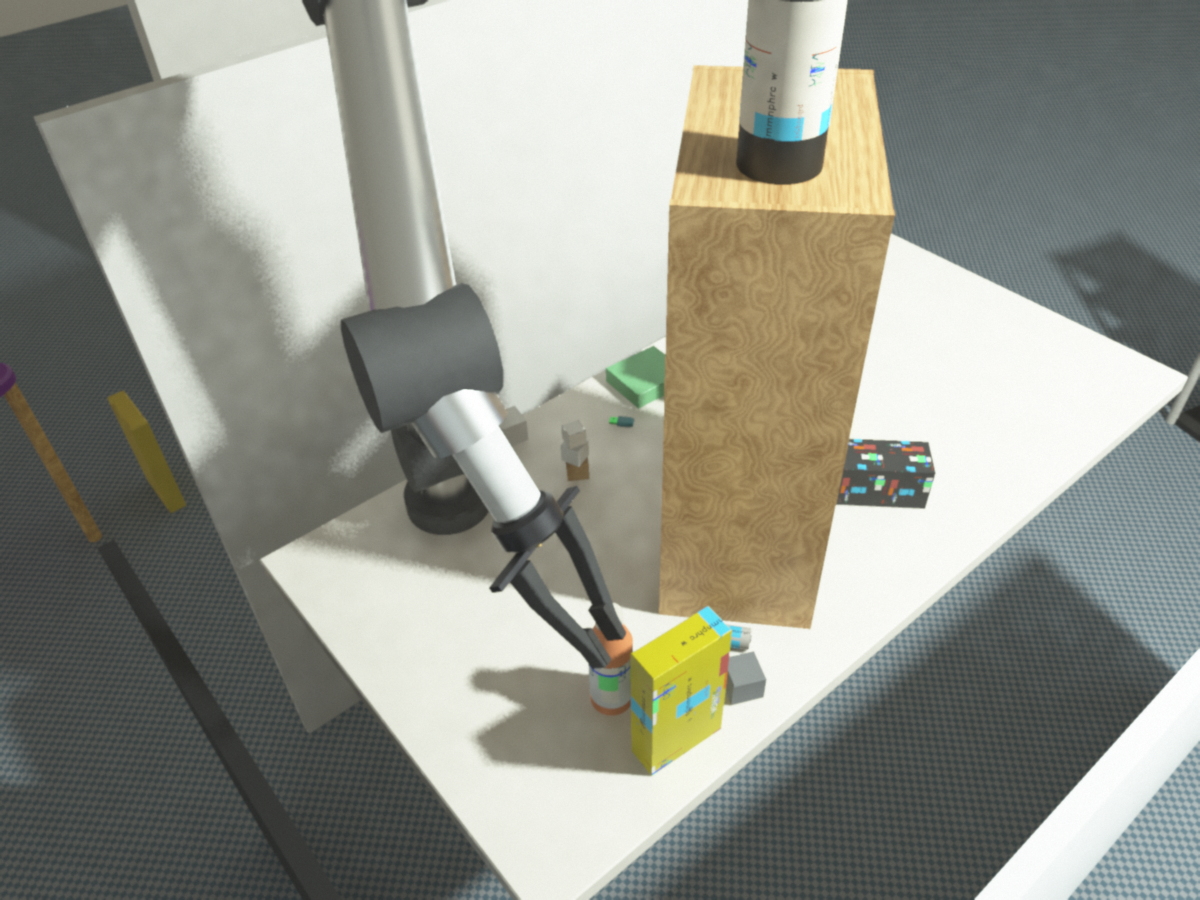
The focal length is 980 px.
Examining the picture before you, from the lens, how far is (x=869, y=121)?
3.009 feet

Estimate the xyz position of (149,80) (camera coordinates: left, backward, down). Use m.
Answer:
(1.801, -3.915, -1.477)

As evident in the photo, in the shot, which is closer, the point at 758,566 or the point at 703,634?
the point at 703,634

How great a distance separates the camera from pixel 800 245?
0.82 m

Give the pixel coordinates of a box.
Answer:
[679,689]

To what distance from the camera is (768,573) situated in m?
1.12

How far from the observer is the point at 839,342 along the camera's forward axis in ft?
2.91

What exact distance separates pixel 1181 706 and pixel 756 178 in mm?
556

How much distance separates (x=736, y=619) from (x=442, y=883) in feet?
2.46

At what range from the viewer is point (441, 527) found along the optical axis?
129.0 cm

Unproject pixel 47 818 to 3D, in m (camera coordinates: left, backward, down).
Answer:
(0.941, -1.668, 0.628)

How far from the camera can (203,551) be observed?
2.10m

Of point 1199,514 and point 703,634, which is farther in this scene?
point 1199,514

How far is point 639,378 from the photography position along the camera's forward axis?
1489 mm

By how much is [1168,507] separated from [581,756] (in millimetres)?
1641

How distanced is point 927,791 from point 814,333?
3.599 ft

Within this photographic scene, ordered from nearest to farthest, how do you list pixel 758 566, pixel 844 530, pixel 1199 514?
pixel 758 566, pixel 844 530, pixel 1199 514

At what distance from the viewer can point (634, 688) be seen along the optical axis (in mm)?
976
